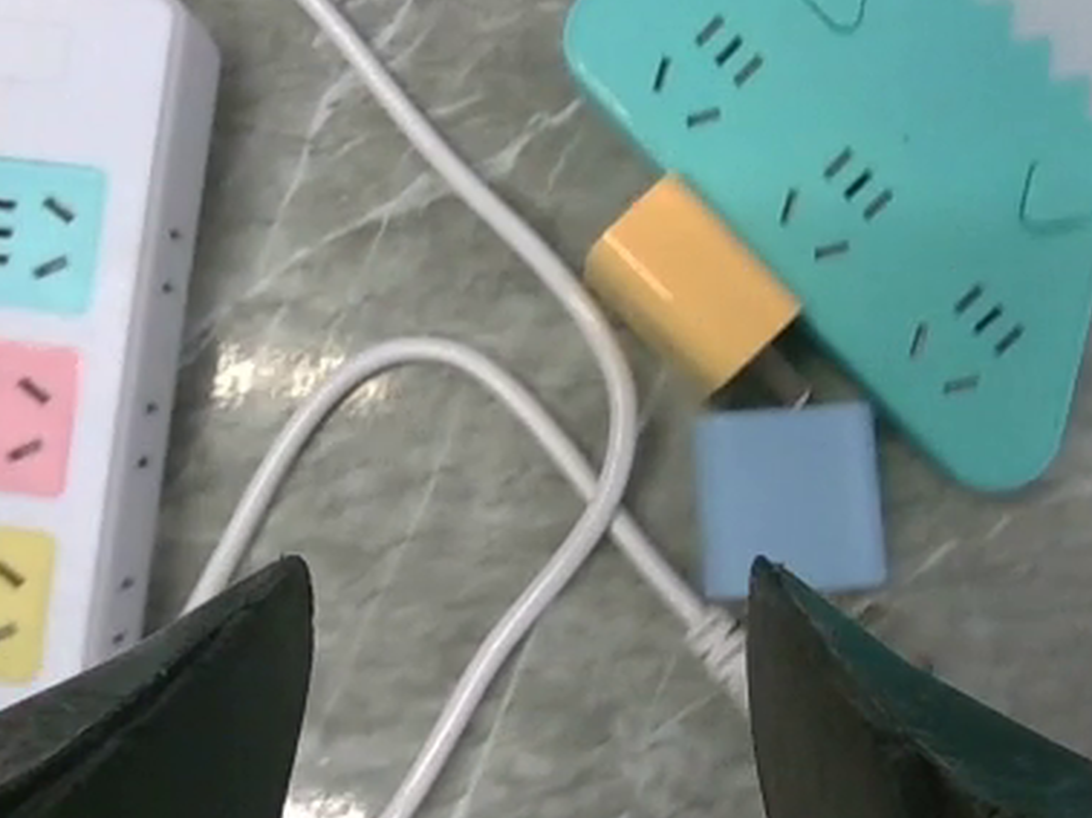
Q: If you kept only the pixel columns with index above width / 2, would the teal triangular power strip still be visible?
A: Yes
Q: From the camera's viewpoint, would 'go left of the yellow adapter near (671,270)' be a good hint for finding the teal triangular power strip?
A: No
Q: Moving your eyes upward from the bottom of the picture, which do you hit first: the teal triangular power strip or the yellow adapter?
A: The yellow adapter
